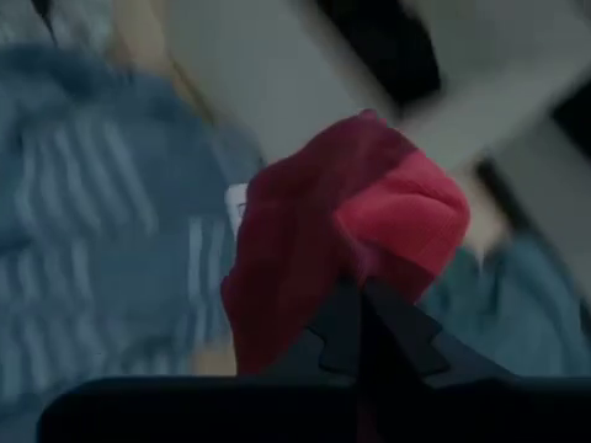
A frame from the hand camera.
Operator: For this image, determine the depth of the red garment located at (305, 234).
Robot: around 11.7 centimeters
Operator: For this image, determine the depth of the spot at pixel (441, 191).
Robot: around 11.9 centimeters
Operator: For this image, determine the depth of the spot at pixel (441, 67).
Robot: around 46.8 centimeters
